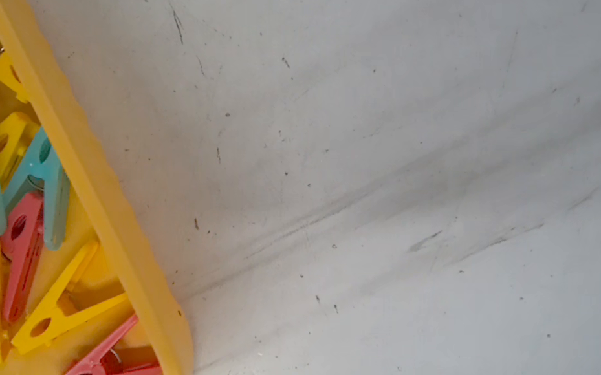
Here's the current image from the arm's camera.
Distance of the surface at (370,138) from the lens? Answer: 204 mm, roughly.
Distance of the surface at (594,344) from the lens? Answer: 201 mm, roughly.
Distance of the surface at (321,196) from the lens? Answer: 202 mm, roughly.
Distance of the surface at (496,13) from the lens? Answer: 207 mm, roughly.
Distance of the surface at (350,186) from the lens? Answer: 203 mm, roughly.
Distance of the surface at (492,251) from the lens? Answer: 202 mm, roughly.
